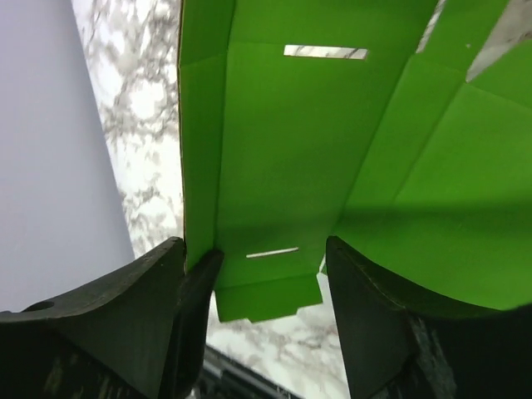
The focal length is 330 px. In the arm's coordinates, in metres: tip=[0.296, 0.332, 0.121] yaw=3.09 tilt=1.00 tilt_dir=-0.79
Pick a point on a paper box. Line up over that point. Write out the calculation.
Paper box: at (421, 145)
Going straight down, the gripper lands at: (348, 212)
Offset right in the image: about 0.031 m
Offset up in the image: about 0.041 m
Image right, in the arm's axes = (cos(yaw), sin(yaw)) = (cos(3.09), sin(3.09)) = (-0.999, 0.052)
Image up, in the arm's axes = (-sin(yaw), cos(yaw)) = (-0.052, -0.999)
Move = offset right * image right + offset up * image up = 0.031 * (-0.999, 0.052) + 0.041 * (-0.052, -0.999) = (-0.033, -0.039) m
Target = tip + move = (0.296, 0.332) + (-0.033, -0.039) = (0.263, 0.293) m
Distance to move = sqrt((-0.033)^2 + (-0.039)^2) = 0.051 m
Lined up already (within 0.02 m)? 0.051 >= 0.02, so no
